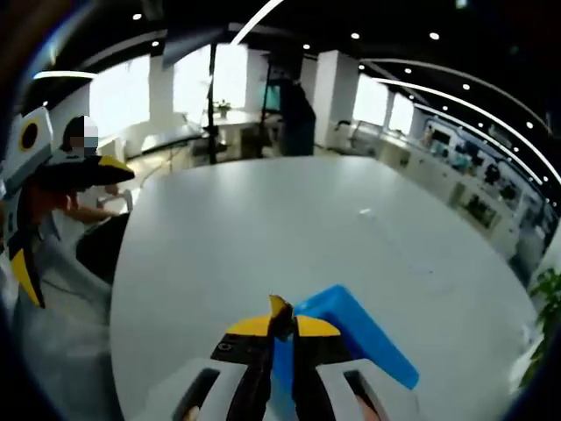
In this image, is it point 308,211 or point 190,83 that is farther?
point 190,83

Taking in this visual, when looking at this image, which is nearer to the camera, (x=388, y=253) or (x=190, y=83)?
(x=388, y=253)

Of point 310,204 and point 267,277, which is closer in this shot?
point 267,277

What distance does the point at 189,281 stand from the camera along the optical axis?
25.9 centimetres

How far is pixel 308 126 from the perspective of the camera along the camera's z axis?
177.2cm

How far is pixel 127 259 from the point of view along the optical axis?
264 millimetres

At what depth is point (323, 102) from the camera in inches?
113.75

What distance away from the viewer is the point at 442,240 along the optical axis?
0.399 m

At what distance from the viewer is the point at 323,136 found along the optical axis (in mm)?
3128

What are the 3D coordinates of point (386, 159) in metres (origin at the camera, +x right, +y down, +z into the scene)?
(1.815, -1.125, 2.759)

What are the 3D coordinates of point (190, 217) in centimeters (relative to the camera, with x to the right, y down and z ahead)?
(-21.1, -1.4, 38.7)

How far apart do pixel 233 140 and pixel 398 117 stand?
15.076 ft

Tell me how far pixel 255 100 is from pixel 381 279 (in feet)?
12.564

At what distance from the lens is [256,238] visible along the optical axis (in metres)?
0.353

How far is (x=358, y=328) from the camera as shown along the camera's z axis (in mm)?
189

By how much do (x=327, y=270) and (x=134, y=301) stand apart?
331 mm

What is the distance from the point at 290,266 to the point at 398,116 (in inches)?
223.98

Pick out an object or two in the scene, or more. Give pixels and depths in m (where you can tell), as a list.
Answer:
- container (368,337): 0.176 m
- tweezers (280,307)
